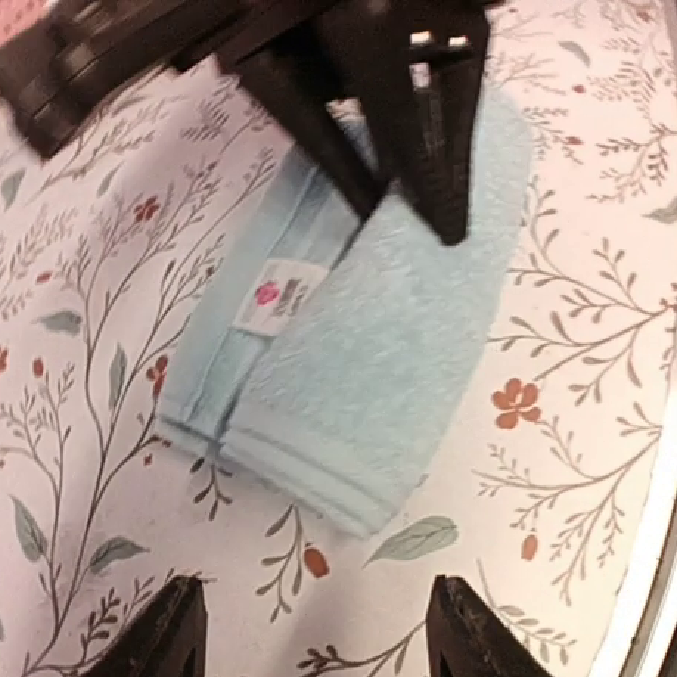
Where does the small label lie, in centimeters, relative to the point between the gripper's closed fingertips? Use camera axes x right, y down, z forward. Answer: (-1.1, -7.3, 7.9)
